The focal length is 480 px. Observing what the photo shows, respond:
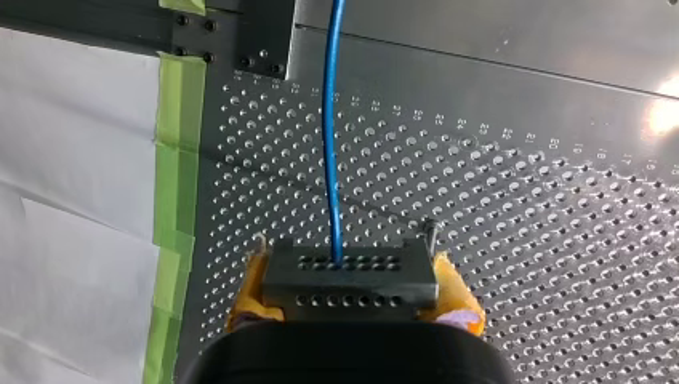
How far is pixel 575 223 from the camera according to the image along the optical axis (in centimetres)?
43.7

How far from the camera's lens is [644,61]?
38.5 cm

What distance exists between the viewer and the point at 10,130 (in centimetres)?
56.7

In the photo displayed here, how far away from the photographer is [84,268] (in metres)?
0.602

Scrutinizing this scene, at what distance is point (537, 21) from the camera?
0.395 metres

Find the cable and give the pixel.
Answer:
[330,144]

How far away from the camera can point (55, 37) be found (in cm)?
51.4

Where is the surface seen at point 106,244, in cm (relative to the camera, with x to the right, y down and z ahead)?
(-28.1, 4.6, 57.8)

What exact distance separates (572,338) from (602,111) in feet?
0.713

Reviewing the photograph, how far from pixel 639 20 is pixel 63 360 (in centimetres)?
77.3

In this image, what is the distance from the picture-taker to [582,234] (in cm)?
43.7

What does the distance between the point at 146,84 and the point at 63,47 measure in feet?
0.342

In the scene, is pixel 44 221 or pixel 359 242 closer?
pixel 359 242

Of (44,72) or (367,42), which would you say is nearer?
(367,42)

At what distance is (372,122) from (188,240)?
0.826ft

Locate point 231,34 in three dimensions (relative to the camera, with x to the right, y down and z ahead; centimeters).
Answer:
(-10.5, -16.3, 46.0)

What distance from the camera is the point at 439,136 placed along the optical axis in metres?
0.442

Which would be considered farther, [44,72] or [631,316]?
[44,72]
